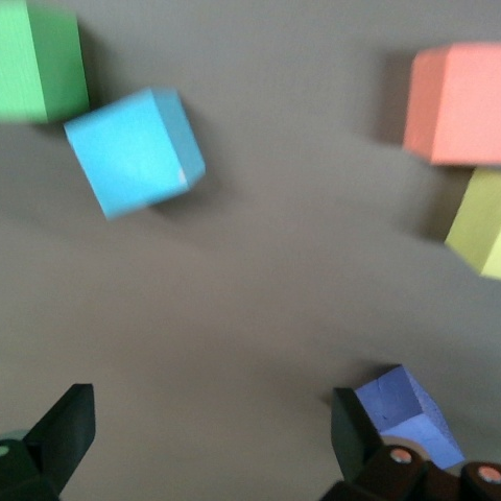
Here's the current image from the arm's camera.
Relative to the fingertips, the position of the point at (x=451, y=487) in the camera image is lower.
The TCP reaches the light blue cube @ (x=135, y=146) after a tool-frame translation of 5.3 centimetres left, 12.1 centimetres up and 9.2 centimetres forward.
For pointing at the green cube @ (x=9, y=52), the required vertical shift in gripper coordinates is up.
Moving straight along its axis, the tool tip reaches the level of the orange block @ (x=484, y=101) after 6.4 centimetres.
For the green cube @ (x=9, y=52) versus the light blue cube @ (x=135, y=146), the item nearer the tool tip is the light blue cube.
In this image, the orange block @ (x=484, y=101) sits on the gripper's right.
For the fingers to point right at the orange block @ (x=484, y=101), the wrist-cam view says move up.
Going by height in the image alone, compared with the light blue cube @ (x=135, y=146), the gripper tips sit lower.
